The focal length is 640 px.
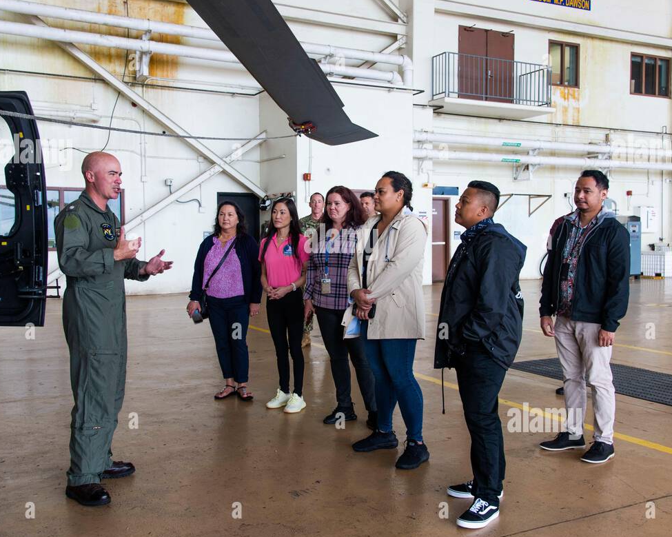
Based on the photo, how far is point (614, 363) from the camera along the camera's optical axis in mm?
6465

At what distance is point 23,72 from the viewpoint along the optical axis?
485 inches

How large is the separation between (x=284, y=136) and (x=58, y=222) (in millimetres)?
10553

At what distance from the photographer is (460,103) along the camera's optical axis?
15.8 m

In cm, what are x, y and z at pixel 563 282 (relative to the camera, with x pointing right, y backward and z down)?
(141, -395, 9)

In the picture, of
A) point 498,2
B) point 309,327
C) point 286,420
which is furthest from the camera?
point 498,2

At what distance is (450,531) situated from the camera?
2.89 m

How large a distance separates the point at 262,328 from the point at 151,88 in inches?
270

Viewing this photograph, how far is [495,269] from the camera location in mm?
3000

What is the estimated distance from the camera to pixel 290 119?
583 cm

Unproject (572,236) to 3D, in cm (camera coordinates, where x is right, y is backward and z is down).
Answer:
(147, -396, -20)

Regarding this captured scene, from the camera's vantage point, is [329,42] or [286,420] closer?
[286,420]

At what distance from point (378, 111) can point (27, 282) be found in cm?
1174

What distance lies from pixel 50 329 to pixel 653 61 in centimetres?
1854

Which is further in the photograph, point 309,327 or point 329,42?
point 329,42

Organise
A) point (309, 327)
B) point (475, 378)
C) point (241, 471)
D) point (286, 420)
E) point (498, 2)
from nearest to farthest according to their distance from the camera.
1. point (475, 378)
2. point (241, 471)
3. point (286, 420)
4. point (309, 327)
5. point (498, 2)

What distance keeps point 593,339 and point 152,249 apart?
444 inches

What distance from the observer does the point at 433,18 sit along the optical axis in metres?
15.9

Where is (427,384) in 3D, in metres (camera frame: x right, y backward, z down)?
(0.83, -5.75, 1.05)

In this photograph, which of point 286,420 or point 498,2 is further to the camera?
point 498,2

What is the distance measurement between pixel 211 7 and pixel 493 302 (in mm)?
2805

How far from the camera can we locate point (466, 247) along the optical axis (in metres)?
3.16

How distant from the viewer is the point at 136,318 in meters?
10.1
